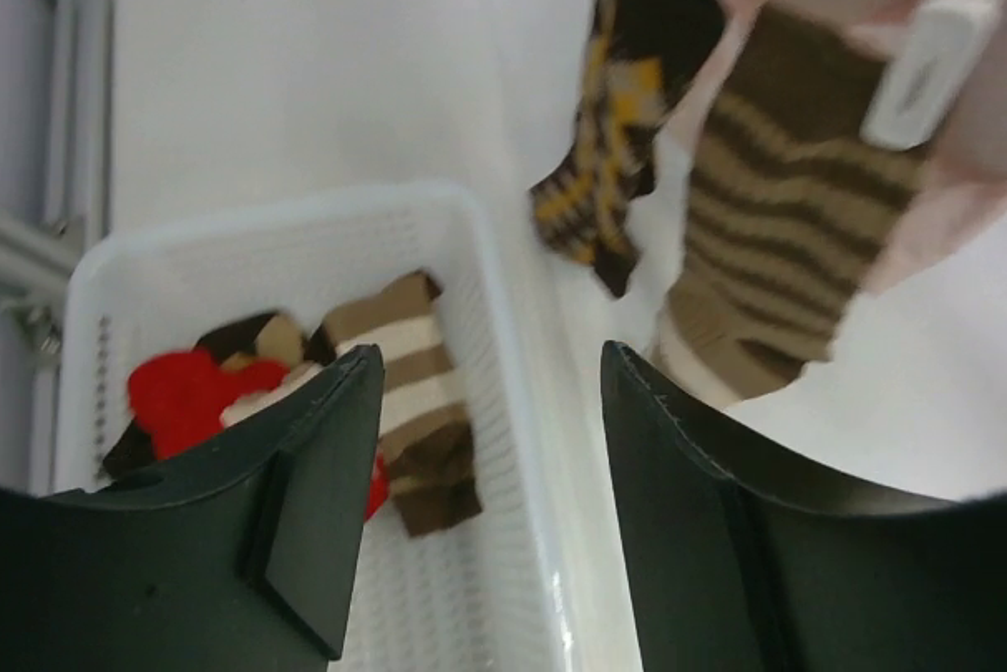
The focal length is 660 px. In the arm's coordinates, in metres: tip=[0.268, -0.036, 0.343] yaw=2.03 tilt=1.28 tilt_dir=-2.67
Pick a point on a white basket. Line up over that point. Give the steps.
White basket: at (505, 327)
Spot straight below the gripper: (497, 489)
Offset right in the image ≈ 0.006 m
Offset up in the image ≈ 0.086 m
Image right, in the arm's axes = (cos(yaw), sin(yaw)) = (cos(2.03), sin(2.03)) = (-0.443, 0.896)
Image up, in the arm's axes = (-sin(yaw), cos(yaw)) = (-0.896, -0.443)
Move = offset right × image right + offset up × image up = 0.006 × (-0.443, 0.896) + 0.086 × (-0.896, -0.443) = (-0.080, -0.033) m
Target = tip + move = (0.268, -0.036) + (-0.080, -0.033) = (0.188, -0.069) m
Distance to move = √((-0.080)² + (-0.033)²) = 0.087 m
Lined up already (within 0.02 m)? 0.087 ≥ 0.02, so no
